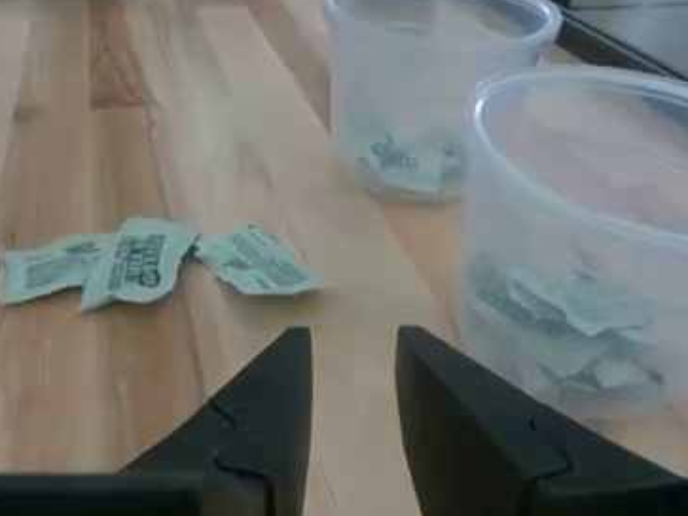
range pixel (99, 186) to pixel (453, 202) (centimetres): 18
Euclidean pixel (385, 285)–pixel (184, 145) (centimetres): 15
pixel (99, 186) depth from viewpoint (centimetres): 30
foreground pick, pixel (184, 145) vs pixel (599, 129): pixel (599, 129)
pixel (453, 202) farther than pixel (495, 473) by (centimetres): 24
